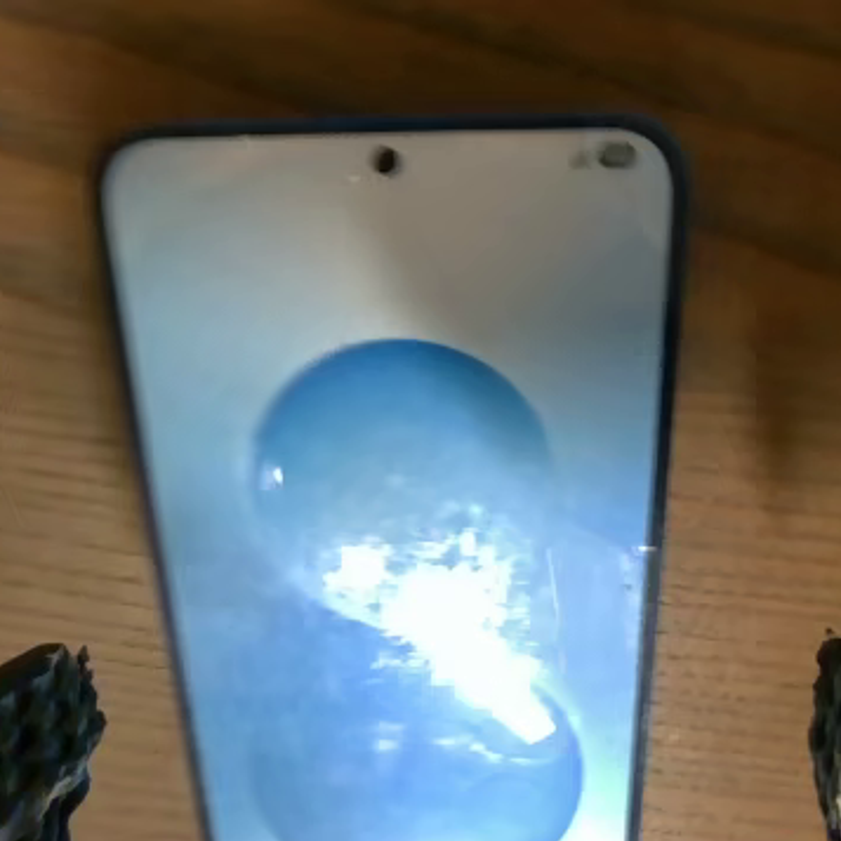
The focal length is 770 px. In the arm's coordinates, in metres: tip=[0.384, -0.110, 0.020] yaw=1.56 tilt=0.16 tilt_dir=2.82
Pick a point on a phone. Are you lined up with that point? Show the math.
Phone: pixel (396, 448)
Going straight down, the gripper lands at: (446, 592)
Offset right in the picture ≈ -0.007 m
Offset up in the picture ≈ 0.023 m
Picture right, in the arm's axes = (cos(yaw), sin(yaw)) = (cos(1.56), sin(1.56)) = (0.011, 1.000)
Picture up, in the arm's axes = (-sin(yaw), cos(yaw)) = (-1.000, 0.011)
Move = offset right * picture right + offset up * picture up = -0.007 * (0.011, 1.000) + 0.023 * (-1.000, 0.011) = (-0.023, -0.007) m
Target = tip + move = (0.384, -0.110) + (-0.023, -0.007) = (0.361, -0.117) m
Length of the move = sqrt((-0.023)^2 + (-0.007)^2) = 0.024 m
Lined up (within 0.02 m)? 0.024 >= 0.02, so no
